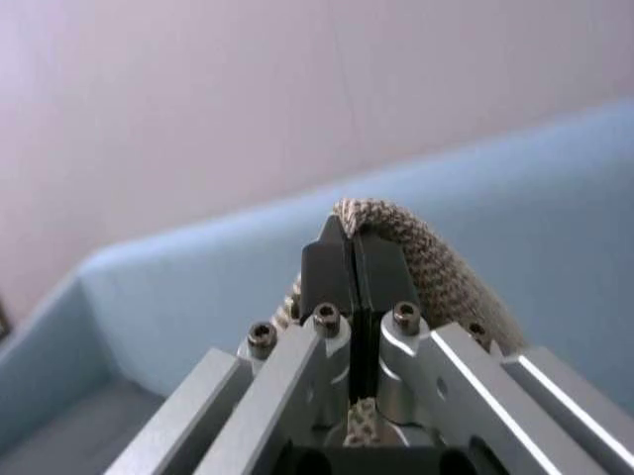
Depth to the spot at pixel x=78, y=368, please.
113.8 centimeters
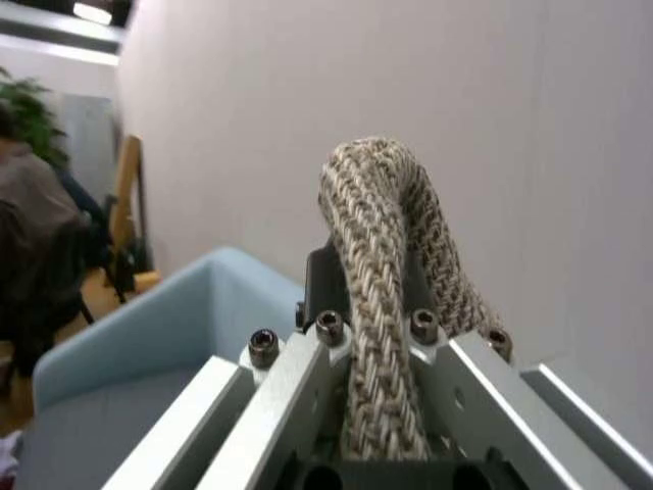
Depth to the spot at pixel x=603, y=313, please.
39.8 centimeters
